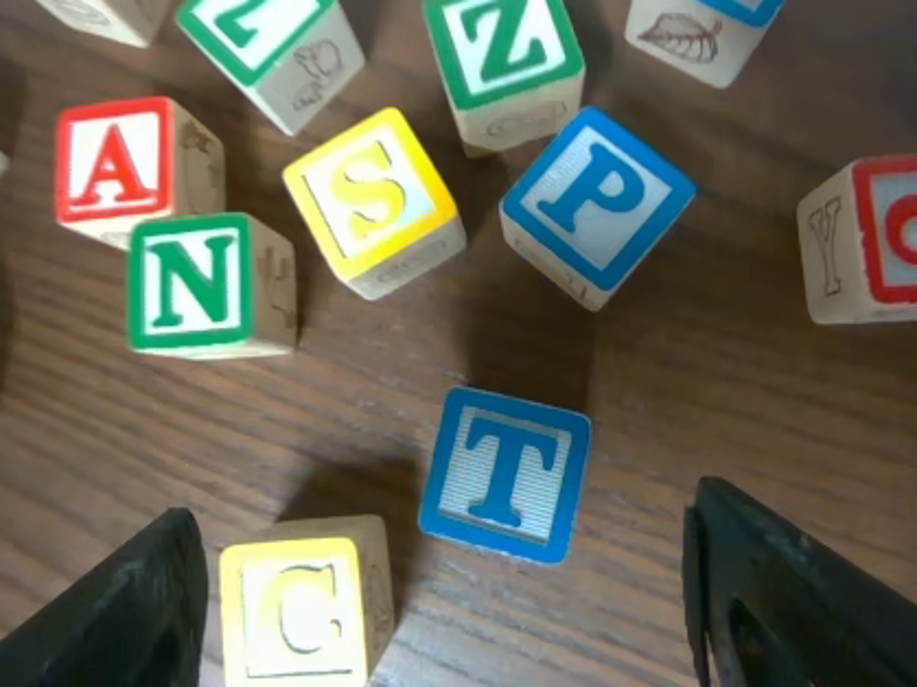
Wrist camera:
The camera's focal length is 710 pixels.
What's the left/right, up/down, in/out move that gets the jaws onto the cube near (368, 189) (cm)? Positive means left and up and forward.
[1.3, 2.9, 7.9]
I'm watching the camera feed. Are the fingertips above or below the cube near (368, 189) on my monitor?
below
